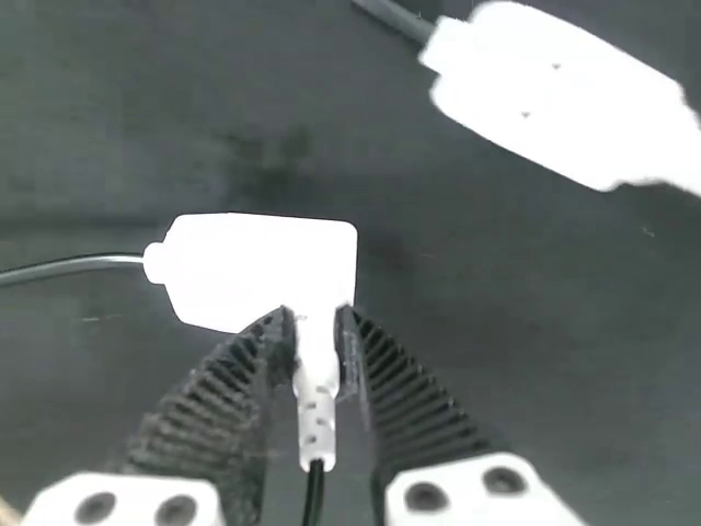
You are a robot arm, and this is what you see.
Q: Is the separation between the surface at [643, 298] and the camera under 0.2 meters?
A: Yes
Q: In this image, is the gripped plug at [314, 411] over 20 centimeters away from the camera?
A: No
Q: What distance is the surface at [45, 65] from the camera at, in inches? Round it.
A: Estimated at 5 inches.
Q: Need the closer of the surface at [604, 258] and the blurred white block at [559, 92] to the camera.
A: Should be the blurred white block at [559, 92].
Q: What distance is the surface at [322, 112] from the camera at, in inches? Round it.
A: The depth is 5 inches.
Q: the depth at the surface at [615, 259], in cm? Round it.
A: It's roughly 16 centimeters from the lens.
